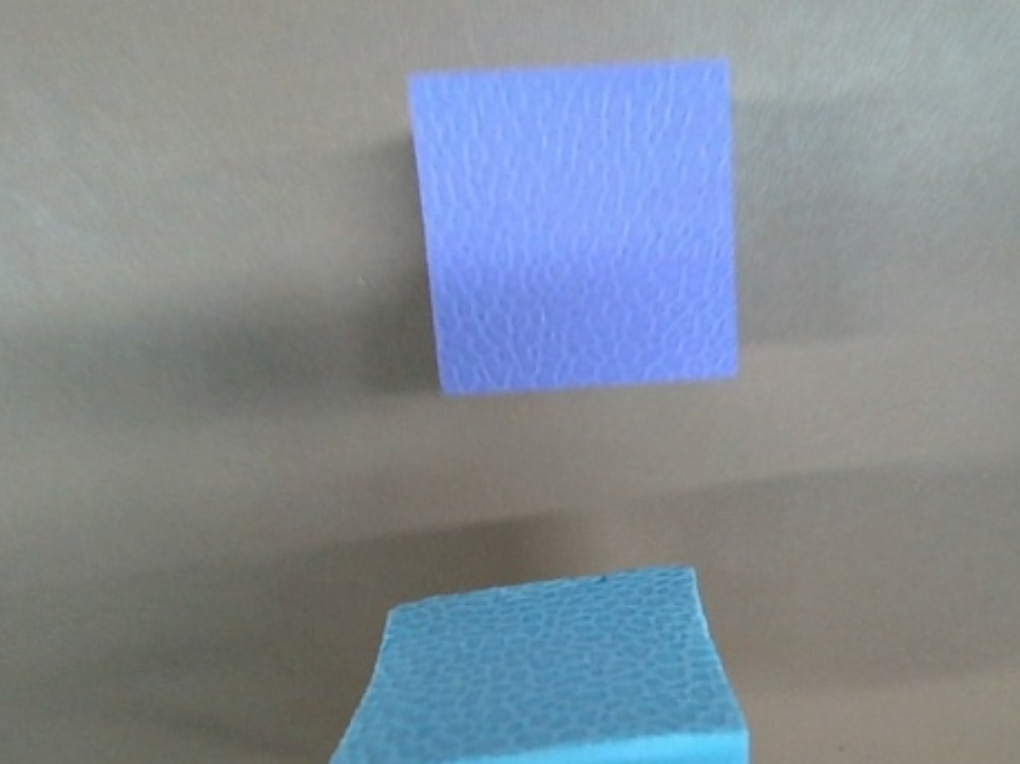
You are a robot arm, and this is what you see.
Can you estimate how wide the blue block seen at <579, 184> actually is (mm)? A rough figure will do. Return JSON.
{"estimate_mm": 57}
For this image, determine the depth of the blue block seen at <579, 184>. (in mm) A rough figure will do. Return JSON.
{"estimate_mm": 159}
